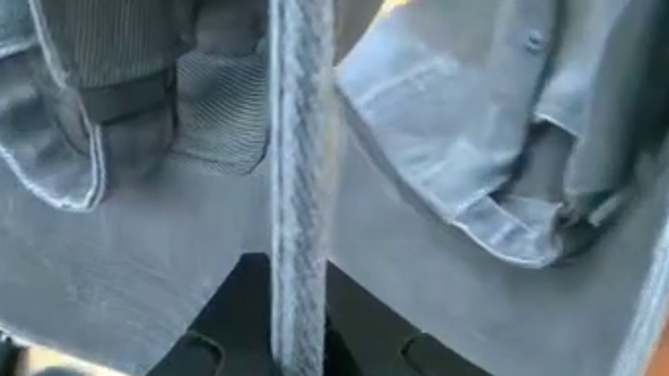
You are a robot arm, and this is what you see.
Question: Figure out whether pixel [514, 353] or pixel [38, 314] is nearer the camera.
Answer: pixel [38, 314]

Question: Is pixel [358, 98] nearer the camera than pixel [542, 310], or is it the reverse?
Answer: pixel [542, 310]

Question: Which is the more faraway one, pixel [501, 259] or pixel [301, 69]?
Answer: pixel [501, 259]

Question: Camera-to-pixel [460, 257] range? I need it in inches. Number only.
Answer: 11.0

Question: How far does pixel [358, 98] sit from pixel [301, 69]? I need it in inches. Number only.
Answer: 9.6

